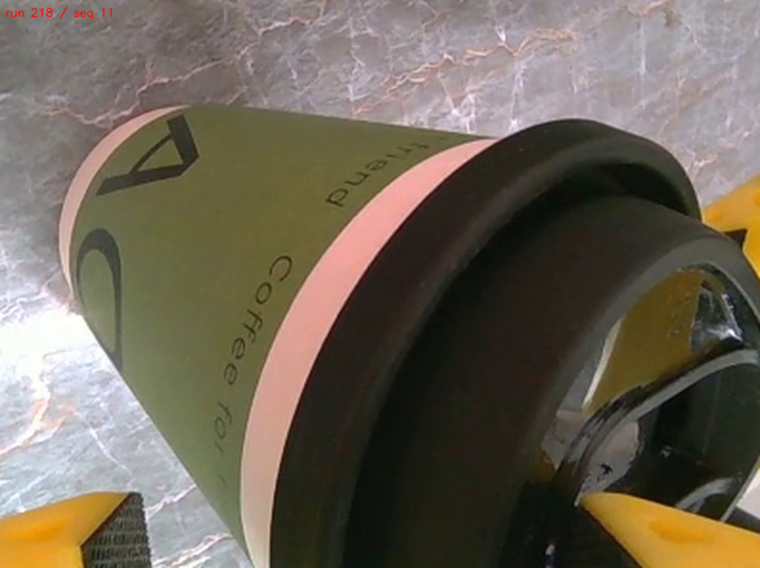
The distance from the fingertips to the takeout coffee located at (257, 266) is 0.035m.
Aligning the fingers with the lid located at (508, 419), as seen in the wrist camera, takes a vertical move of 0.023m up.
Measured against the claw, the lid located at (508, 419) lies right.
